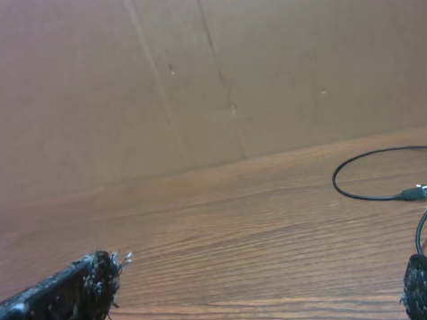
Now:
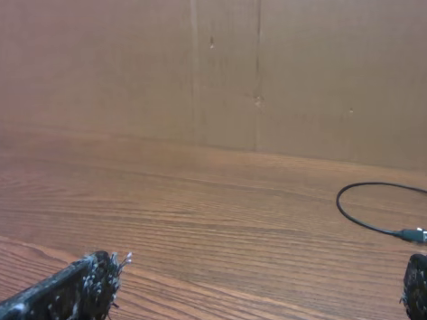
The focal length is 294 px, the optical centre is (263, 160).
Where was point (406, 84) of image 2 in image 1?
[367, 49]
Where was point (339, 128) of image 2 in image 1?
[318, 112]
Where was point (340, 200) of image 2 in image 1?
[337, 180]
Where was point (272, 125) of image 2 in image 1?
[253, 128]
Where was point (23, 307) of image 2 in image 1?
on the gripper
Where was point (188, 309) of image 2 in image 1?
out of view
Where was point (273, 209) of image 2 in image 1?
[273, 209]
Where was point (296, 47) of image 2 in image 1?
[251, 48]
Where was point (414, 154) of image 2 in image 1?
[397, 113]
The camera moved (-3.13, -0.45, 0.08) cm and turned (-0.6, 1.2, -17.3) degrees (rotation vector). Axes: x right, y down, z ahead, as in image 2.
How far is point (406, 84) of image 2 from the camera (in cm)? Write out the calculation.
In image 1: (367, 49)
Lens distortion: small
Corrected for the turn = (367, 49) rotated by (0.6, -1.2, 17.3) degrees = (389, 81)
Parallax in x = 389 - 406 = -17 px
Pixels from centre = 389 - 263 = 126 px
Depth = (focal length * move right - pixels from centre * move ahead) / parallax = (294 * (-3.13) - 126 * 0.08) / (-17) = (-920.22 - 10.08) / (-17) = -930.3 / (-17) = 54.7 cm
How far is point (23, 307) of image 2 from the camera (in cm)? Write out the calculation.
In image 1: it moves with the camera, so can't triangulate
Estimated depth: about 6.1 cm
